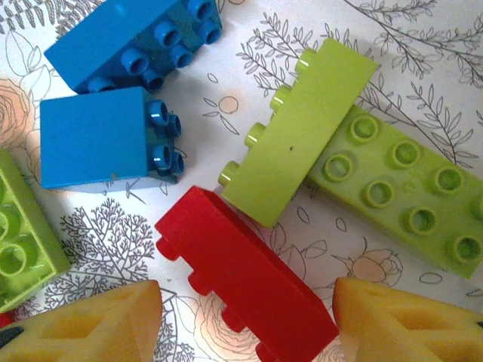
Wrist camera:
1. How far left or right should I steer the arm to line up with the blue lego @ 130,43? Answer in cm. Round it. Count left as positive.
+4
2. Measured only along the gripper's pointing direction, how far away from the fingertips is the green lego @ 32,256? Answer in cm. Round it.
3
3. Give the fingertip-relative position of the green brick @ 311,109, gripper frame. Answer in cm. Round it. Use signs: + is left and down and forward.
(-2, -5, +3)
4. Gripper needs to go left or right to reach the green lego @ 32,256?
left
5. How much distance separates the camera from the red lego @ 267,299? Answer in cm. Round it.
9
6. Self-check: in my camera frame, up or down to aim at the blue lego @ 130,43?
up
